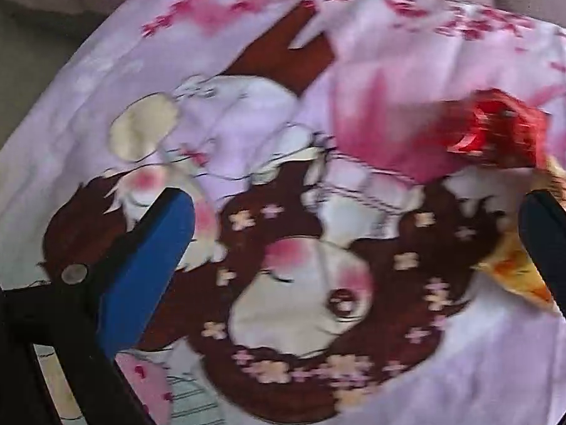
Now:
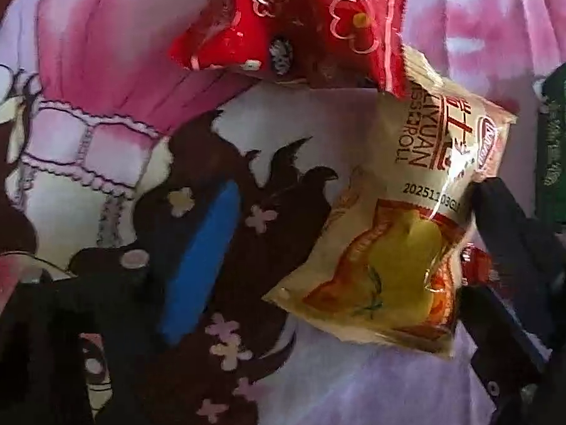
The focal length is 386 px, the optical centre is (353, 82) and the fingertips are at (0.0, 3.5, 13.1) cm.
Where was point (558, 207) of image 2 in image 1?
out of view
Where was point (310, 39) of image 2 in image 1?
[504, 143]
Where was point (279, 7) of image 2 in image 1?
[494, 128]
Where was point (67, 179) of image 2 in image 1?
[353, 199]
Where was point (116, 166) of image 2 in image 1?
[388, 196]
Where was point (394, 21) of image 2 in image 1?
[543, 137]
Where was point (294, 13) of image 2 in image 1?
[498, 130]
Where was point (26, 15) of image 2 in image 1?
[320, 99]
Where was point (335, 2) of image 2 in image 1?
[518, 126]
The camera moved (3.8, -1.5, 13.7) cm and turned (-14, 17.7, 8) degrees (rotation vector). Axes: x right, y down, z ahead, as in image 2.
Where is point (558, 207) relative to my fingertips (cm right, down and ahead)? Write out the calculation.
In image 1: out of view, so can't triangulate
Depth by eye ≈ 12.6 cm
Right of the camera ≈ 7.7 cm
Down from the camera ≈ 4.7 cm
Offset = (right, down, depth) - fingertips = (7.7, 4.7, 12.6) - (0.0, 3.5, 13.1) = (7.7, 1.2, -0.5) cm
If I closed now, would that point be between the fingertips? no
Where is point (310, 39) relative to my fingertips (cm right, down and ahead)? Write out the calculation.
In image 1: (504, 143)
Lens distortion: too large to triangulate
Depth by eye ≈ 12.1 cm
Right of the camera = (x - centre x) × depth / focal length = (310 - 353) × 12.1 / 386 = -1.3 cm
Down from the camera = (y - centre y) × depth / focal length = (39 - 82) × 12.1 / 386 = -1.3 cm
Offset = (right, down, depth) - fingertips = (-1.3, -1.3, 12.1) - (0.0, 3.5, 13.1) = (-1.3, -4.8, -1.0) cm
If I closed now, would that point be between the fingertips? no
